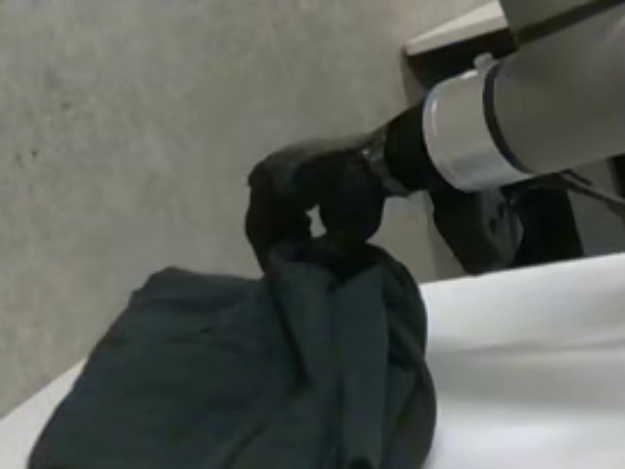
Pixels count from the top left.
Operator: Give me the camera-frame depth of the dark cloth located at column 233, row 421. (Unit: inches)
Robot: 19.3 inches
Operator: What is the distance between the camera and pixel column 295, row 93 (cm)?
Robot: 138.0 centimeters
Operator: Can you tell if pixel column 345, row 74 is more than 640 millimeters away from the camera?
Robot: yes
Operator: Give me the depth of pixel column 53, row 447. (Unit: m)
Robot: 0.503 meters
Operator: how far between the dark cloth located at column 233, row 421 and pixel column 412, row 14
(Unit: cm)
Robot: 148.1 centimeters
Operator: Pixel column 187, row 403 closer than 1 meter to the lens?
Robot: yes
